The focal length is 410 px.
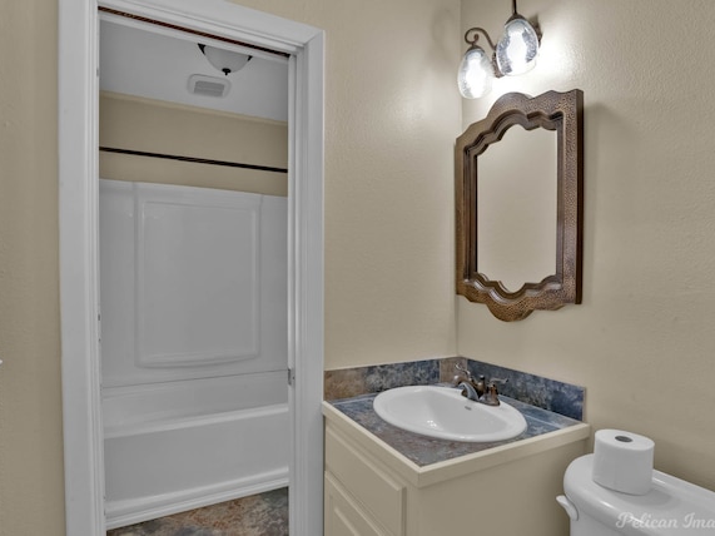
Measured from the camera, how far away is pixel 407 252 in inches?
63.4

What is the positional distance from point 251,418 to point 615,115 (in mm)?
2156

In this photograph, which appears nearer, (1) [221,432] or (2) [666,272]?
(2) [666,272]

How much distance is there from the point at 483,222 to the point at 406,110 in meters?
0.53

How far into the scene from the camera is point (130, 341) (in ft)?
8.65

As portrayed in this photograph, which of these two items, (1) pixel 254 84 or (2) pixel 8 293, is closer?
(2) pixel 8 293

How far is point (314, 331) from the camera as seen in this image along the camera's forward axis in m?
1.44

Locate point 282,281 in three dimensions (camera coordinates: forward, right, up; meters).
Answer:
(3.05, -0.56, -0.10)

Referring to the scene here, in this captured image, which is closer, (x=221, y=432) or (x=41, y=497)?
(x=41, y=497)

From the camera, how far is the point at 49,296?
1.11 meters

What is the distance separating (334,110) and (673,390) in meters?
1.32

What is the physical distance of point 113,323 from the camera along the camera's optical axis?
2.59 m

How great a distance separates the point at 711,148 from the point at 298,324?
126cm

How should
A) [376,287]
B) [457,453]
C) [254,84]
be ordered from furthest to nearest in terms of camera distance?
[254,84], [376,287], [457,453]

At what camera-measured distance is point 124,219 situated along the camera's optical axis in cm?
260

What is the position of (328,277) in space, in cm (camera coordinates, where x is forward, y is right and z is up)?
(147, -10, -3)

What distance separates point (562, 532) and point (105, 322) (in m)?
2.62

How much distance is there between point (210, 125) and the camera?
285 cm

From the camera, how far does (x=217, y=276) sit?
2.85 metres

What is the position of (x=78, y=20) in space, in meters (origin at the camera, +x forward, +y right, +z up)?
(1.11, -0.77, 0.68)

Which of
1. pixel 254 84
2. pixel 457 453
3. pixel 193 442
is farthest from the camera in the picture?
pixel 254 84

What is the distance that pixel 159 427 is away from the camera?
2.08 metres

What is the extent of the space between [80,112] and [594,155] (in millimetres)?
1486
